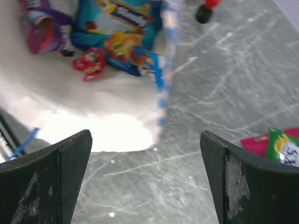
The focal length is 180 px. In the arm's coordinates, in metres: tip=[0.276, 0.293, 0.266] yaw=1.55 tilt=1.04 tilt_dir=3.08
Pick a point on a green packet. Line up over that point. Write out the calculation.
Green packet: pixel (282, 147)
Going straight down, the gripper lands at: (145, 134)
Gap right in the picture ≈ 0.283 m
Gap up in the picture ≈ -0.022 m
Picture right, in the arm's axes = (cos(yaw), sin(yaw)) = (cos(1.55), sin(1.55)) = (0.021, 1.000)
Picture up, in the arm's axes = (-sin(yaw), cos(yaw)) = (-1.000, 0.021)
Move = gap right * picture right + gap up * picture up = 0.283 * (0.021, 1.000) + (-0.022) * (-1.000, 0.021) = (0.028, 0.283) m
Goal = tip + move = (0.276, 0.293) + (0.028, 0.283) = (0.304, 0.576) m
Length of the move = sqrt(0.028^2 + 0.283^2) = 0.284 m
Lined up to begin with (within 0.02 m)? 0.284 >= 0.02, so no
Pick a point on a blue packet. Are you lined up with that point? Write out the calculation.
Blue packet: pixel (126, 33)
Going straight down, the gripper lands at: (145, 134)
Gap right in the picture ≈ -0.038 m
Gap up in the picture ≈ 0.205 m
Picture right, in the arm's axes = (cos(yaw), sin(yaw)) = (cos(1.55), sin(1.55)) = (0.021, 1.000)
Picture up, in the arm's axes = (-sin(yaw), cos(yaw)) = (-1.000, 0.021)
Move = gap right * picture right + gap up * picture up = -0.038 * (0.021, 1.000) + 0.205 * (-1.000, 0.021) = (-0.206, -0.034) m
Goal = tip + move = (0.276, 0.293) + (-0.206, -0.034) = (0.070, 0.259) m
Length of the move = sqrt((-0.206)^2 + (-0.034)^2) = 0.209 m
Lined up (within 0.02 m)? 0.209 >= 0.02, so no
